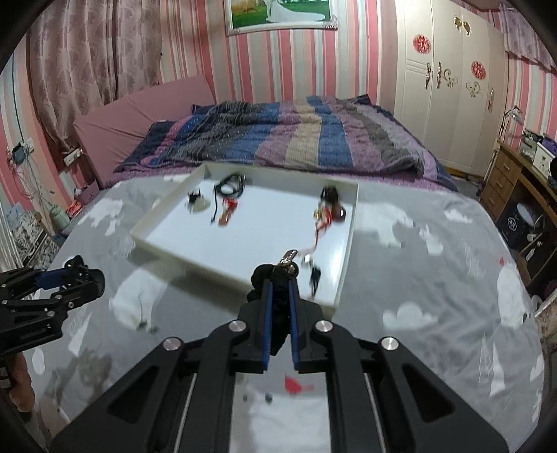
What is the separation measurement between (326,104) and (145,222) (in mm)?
2203

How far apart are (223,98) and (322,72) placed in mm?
1363

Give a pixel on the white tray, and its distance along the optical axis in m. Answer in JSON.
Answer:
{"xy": [330, 270], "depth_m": 0.274}

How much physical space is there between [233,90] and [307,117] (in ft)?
5.301

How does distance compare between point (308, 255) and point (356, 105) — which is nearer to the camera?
point (308, 255)

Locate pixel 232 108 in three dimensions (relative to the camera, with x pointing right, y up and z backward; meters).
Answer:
(-0.398, 1.022, -1.583)

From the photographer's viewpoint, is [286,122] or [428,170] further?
[286,122]

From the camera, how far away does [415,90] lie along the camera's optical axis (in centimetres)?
148.3

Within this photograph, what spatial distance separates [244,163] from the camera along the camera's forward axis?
1.047 metres

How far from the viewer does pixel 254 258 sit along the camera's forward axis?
297 mm

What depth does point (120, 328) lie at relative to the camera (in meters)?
0.211

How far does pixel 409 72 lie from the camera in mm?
1379

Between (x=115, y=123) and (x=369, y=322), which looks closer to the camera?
(x=369, y=322)

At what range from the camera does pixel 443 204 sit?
0.358m

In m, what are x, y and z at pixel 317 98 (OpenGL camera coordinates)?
(0.454, 1.551, -2.179)

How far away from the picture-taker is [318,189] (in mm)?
384

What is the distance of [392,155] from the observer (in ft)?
3.021

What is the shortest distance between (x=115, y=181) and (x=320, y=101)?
213.8cm
